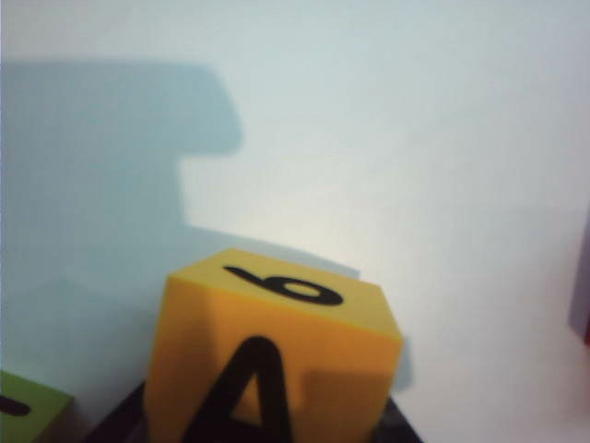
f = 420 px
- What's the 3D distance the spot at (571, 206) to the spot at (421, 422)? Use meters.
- Approximately 0.096 meters.
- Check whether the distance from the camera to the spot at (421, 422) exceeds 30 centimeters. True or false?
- False.
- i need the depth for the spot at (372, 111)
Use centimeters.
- Somewhere near 14.4 centimeters.
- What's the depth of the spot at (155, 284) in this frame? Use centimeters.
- It's 13.9 centimeters away.
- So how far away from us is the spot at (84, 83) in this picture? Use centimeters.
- It's about 13.4 centimeters away.
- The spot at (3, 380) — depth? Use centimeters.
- Estimated at 13.0 centimeters.
